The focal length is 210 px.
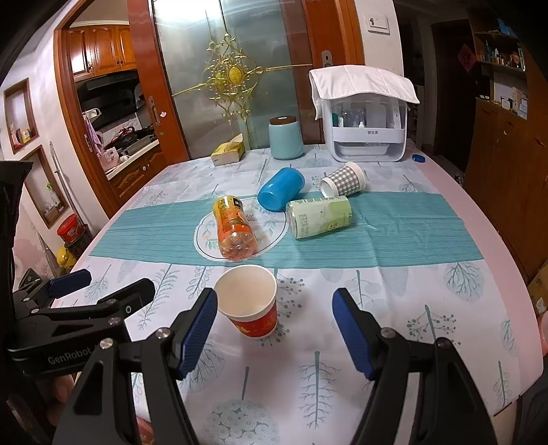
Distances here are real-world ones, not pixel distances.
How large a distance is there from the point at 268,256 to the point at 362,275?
15.6cm

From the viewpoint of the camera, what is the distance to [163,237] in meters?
0.443

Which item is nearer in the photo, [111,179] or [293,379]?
[293,379]

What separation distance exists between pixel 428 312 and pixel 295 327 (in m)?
0.192

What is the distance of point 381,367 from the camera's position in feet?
0.198

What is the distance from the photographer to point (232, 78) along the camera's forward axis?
634 mm

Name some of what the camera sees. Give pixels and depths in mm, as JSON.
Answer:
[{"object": "teal runner", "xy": [411, 233], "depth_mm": 336}, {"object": "red-and-white paper cup", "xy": [252, 301], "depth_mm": 206}, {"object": "teal canister", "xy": [286, 140], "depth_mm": 616}, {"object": "pale green cup", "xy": [319, 217], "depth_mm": 334}, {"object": "orange bottle", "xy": [233, 228], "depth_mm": 325}, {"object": "white dispenser", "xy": [368, 120], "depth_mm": 512}]

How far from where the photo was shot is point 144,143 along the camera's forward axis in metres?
1.532

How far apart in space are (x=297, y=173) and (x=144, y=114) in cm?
250.0

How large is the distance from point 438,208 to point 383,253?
22.3 cm

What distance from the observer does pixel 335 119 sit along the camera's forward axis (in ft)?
1.681

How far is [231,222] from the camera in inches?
13.35

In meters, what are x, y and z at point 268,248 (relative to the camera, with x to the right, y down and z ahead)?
(-0.012, 0.022, 0.370)

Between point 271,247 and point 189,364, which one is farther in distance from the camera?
point 271,247

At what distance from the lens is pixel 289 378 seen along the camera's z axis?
0.660ft

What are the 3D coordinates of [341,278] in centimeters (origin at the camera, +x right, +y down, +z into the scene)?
(9.9, 6.4, 29.6)

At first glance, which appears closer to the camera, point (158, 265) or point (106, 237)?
point (158, 265)

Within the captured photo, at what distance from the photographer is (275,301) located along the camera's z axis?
0.702 feet
